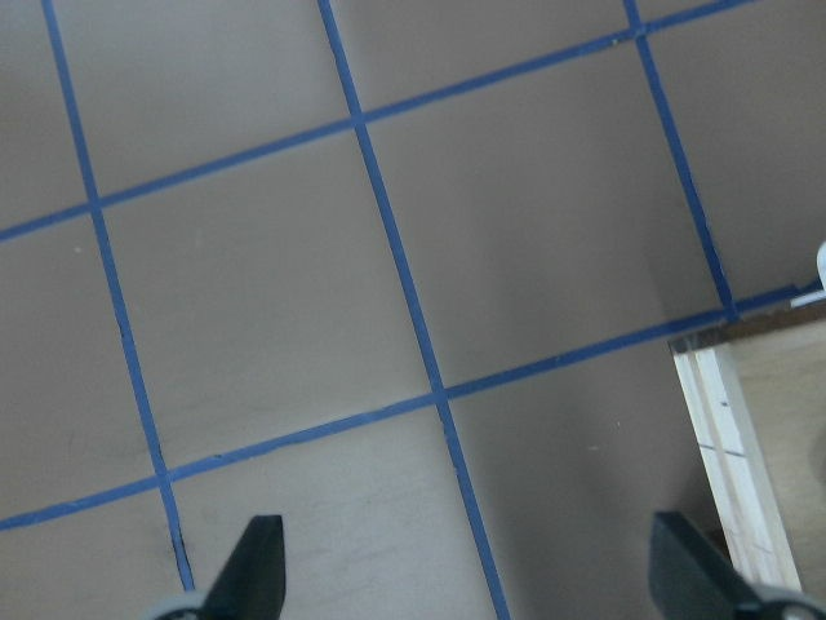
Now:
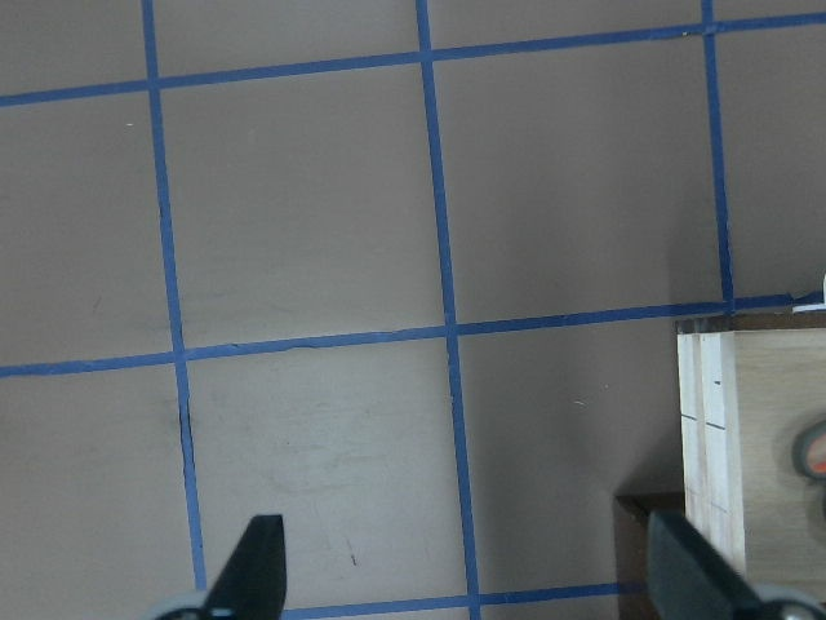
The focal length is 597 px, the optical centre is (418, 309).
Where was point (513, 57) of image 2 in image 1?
[445, 104]
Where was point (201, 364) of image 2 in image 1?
[187, 483]
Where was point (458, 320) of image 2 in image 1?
[445, 384]
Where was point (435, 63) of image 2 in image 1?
[369, 125]
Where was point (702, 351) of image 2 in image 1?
[701, 371]
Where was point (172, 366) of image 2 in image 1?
[157, 491]
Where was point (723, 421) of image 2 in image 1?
[741, 447]
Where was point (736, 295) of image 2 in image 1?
[735, 298]
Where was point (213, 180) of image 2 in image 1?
[168, 289]
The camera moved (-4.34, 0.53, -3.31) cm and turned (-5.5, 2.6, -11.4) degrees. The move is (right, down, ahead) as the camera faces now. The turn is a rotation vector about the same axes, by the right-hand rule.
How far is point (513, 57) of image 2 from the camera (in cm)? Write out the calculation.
In image 1: (445, 104)
Lens distortion: small
Corrected for the turn = (445, 104) rotated by (5.5, -2.6, 11.4) degrees = (466, 46)
Shift in x = 466 − 513 = -47 px
Pixels from centre = 466 − 418 = 48 px
Depth = (focal length × move right − pixels from centre × move ahead) ÷ shift = (597 × (-4.34) − 48 × (-3.31)) ÷ (-47) = (-2590.98 − (-158.88)) ÷ (-47) = -2432.1 ÷ (-47) = 51.7 cm
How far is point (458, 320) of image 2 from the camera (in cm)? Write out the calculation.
In image 1: (445, 384)
Lens distortion: small
Corrected for the turn = (445, 384) rotated by (5.5, -2.6, 11.4) degrees = (408, 328)
Shift in x = 408 − 458 = -50 px
Pixels from centre = 408 − 418 = -10 px
Depth = (focal length × move right − pixels from centre × move ahead) ÷ shift = (597 × (-4.34) − (-10) × (-3.31)) ÷ (-50) = (-2590.98 − 33.1) ÷ (-50) = -2624.08 ÷ (-50) = 52.5 cm
